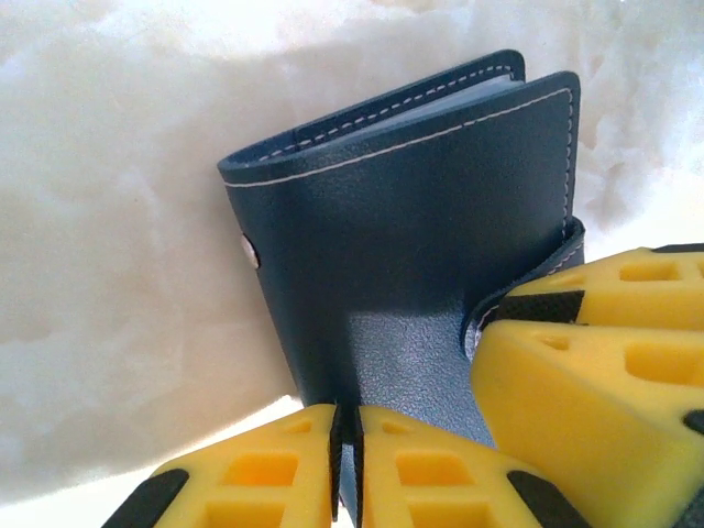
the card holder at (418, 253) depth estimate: 8.6 cm
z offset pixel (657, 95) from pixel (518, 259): 3.5 cm
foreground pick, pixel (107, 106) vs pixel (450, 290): pixel (107, 106)
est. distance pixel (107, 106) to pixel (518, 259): 8.7 cm
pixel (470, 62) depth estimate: 9.4 cm
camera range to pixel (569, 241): 10.6 cm
